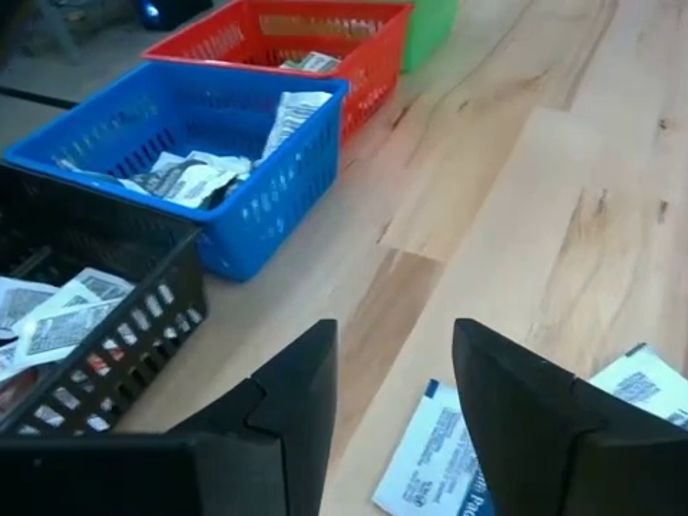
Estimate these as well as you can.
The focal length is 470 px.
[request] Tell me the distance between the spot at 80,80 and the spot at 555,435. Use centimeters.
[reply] Straight line: 338.3 centimeters.
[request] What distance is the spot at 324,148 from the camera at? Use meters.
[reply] The camera is 0.246 meters from the spot at 324,148.
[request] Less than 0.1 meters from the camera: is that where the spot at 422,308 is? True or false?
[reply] false
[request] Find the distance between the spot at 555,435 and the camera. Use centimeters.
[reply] Around 6.2 centimeters.
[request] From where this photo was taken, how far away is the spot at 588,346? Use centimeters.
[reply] 17.8 centimeters, roughly.
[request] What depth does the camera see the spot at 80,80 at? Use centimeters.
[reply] Roughly 282.8 centimeters.
